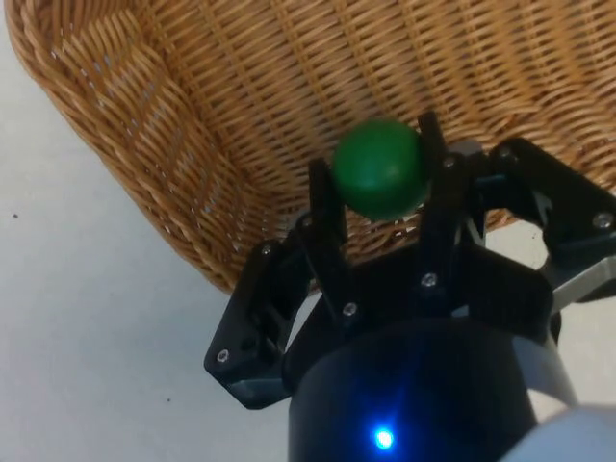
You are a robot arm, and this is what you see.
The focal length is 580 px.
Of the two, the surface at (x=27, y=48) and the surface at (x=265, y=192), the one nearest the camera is the surface at (x=27, y=48).
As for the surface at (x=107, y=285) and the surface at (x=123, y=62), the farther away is the surface at (x=107, y=285).
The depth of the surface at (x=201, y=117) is 29.1 centimeters.
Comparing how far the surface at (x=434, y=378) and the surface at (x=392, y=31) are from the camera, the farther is the surface at (x=392, y=31).
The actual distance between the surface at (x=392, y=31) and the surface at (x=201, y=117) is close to 10.0 centimeters.
